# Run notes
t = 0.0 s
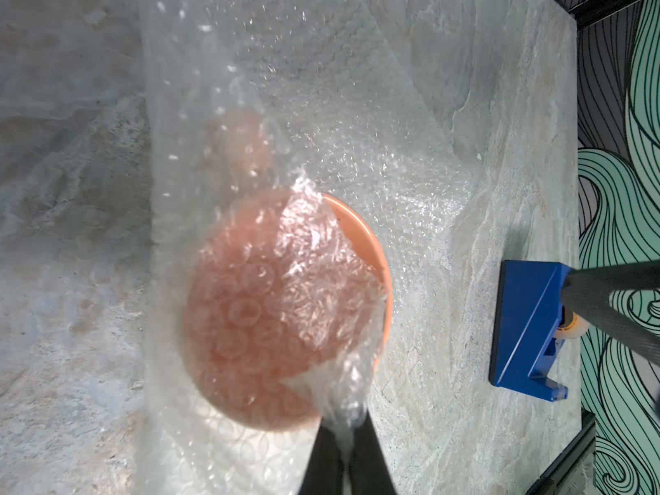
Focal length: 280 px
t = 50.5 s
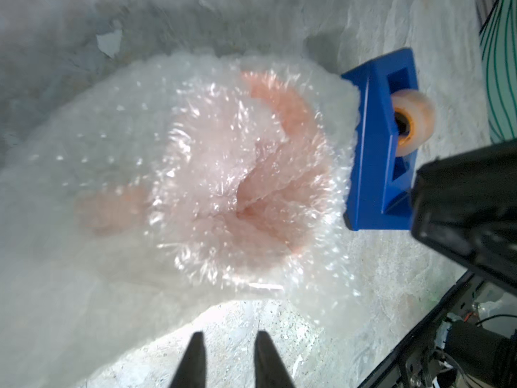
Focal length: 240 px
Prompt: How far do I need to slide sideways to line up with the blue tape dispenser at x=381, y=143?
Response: Right by 13.2 centimeters.

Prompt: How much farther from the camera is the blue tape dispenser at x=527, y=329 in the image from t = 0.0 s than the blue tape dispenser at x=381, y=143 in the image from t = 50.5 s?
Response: 12.6 centimeters.

